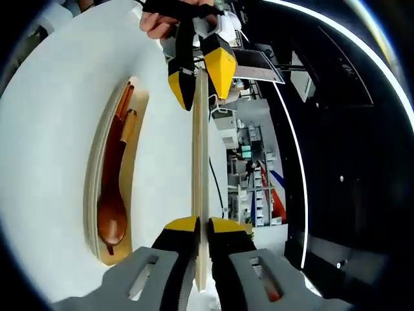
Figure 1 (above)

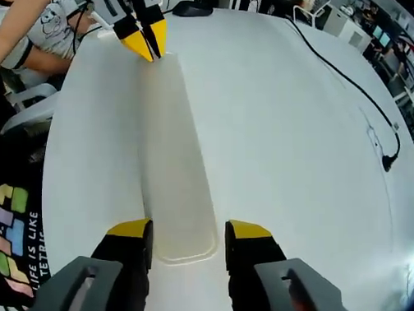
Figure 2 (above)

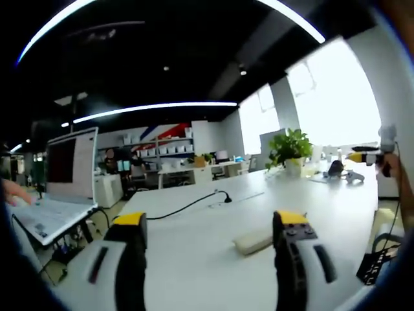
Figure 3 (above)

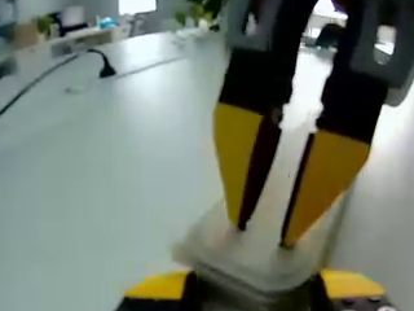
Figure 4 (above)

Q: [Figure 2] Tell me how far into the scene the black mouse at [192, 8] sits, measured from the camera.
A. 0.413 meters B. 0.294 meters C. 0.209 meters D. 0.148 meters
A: B
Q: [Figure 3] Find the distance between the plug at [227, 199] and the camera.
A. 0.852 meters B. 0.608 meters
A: B
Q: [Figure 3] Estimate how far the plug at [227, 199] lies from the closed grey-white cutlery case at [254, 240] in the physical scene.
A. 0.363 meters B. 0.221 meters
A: A
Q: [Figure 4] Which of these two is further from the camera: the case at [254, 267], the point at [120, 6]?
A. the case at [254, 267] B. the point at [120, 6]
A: B
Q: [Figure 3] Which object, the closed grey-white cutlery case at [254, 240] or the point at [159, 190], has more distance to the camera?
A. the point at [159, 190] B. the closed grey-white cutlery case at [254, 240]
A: A
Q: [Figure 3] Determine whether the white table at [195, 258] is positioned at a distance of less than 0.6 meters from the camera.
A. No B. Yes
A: B
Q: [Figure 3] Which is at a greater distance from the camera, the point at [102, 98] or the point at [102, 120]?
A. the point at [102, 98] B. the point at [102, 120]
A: B
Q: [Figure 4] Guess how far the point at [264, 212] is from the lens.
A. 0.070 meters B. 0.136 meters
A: B
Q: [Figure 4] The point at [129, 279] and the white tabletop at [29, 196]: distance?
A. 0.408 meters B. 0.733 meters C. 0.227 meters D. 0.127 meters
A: D
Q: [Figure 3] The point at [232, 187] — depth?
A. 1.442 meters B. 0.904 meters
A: B
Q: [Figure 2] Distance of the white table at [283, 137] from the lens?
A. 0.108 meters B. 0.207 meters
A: B
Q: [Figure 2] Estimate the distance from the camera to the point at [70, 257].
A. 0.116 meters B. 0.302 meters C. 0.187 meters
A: A
